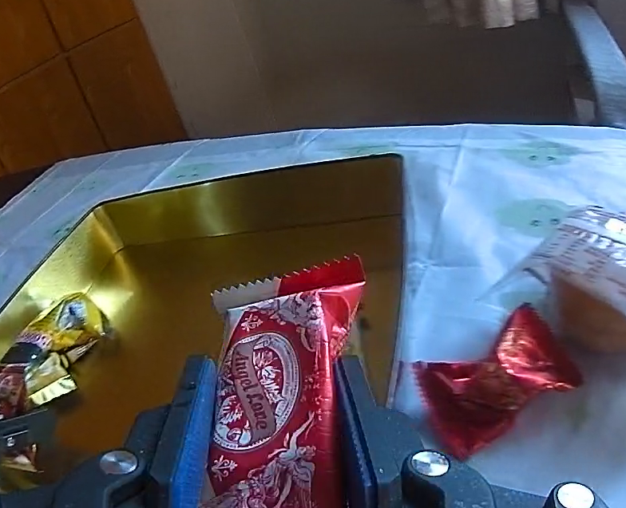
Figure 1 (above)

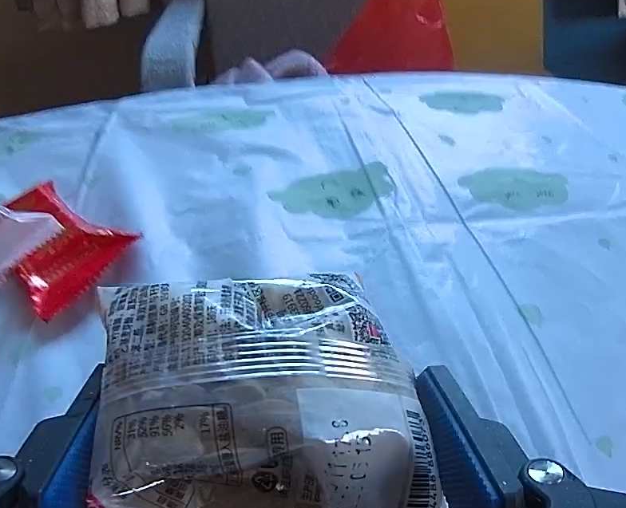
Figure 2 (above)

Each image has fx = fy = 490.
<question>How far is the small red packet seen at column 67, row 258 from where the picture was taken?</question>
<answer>19.9 cm</answer>
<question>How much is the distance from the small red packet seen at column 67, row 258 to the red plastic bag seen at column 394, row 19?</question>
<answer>52.8 cm</answer>
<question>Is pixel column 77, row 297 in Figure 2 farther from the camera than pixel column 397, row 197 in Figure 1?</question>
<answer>no</answer>
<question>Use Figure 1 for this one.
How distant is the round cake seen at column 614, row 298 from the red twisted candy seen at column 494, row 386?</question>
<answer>6.8 cm</answer>
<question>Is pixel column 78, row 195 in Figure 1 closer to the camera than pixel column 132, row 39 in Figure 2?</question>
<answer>yes</answer>
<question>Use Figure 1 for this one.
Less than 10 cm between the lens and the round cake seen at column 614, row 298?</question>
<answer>no</answer>
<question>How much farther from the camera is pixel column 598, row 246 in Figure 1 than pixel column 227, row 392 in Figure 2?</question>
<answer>12.9 cm</answer>
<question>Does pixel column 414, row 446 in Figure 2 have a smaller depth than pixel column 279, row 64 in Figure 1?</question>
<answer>yes</answer>
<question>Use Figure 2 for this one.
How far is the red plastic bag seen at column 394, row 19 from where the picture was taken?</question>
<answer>57.3 cm</answer>
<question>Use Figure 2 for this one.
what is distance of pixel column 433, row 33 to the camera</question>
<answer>57.3 cm</answer>
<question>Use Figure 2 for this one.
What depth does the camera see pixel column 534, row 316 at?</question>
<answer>18.6 cm</answer>
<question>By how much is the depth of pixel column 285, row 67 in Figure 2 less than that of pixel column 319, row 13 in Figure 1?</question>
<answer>76.3 cm</answer>
